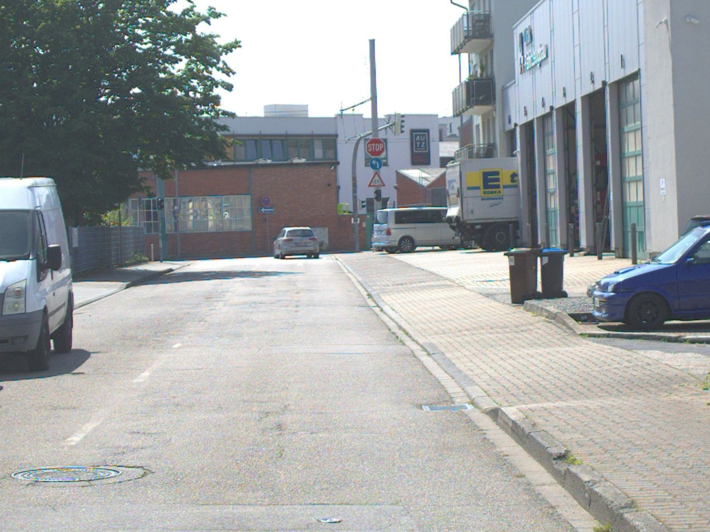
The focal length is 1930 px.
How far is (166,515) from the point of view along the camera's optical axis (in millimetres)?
10534

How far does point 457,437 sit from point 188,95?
184ft

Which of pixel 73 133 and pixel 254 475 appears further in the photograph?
pixel 73 133

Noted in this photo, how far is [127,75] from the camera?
65.9 meters

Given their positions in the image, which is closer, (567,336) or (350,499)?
(350,499)

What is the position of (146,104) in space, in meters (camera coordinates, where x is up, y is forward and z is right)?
(5.39, 64.78, -6.99)

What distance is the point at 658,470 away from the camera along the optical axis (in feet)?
37.5

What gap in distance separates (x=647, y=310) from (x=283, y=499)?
1471 cm

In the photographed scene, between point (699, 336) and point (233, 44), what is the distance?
4459 cm

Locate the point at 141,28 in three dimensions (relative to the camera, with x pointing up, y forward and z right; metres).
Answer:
(8.61, 70.31, -7.78)

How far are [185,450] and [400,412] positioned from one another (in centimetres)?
350

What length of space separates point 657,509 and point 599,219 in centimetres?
4964

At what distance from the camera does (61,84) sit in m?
66.7

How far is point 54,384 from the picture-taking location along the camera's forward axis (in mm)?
20729

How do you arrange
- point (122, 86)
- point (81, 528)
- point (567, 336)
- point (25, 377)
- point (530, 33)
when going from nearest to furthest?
point (81, 528), point (25, 377), point (567, 336), point (122, 86), point (530, 33)

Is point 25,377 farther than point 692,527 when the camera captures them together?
Yes

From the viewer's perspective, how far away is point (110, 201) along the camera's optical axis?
221ft

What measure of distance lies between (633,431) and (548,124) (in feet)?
192

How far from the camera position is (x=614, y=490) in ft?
34.4

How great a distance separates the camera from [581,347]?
24.1 metres

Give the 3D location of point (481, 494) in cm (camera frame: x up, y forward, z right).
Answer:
(-135, 1153, 76)

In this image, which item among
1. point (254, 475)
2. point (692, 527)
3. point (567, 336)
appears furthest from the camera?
point (567, 336)

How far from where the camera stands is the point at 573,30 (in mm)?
63709
